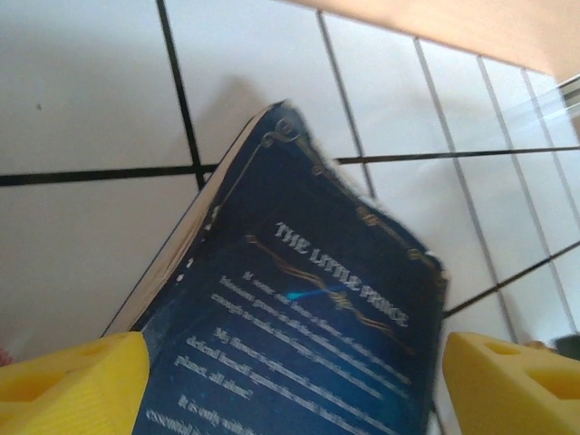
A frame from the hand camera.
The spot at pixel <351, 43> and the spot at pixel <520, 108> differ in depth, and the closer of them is the spot at pixel <351, 43>.
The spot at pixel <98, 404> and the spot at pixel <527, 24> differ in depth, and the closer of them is the spot at pixel <98, 404>.
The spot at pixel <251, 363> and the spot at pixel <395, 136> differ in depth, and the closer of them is the spot at pixel <251, 363>.
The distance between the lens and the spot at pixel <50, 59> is 127 mm.
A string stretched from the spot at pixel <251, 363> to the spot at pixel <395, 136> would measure 169 mm.
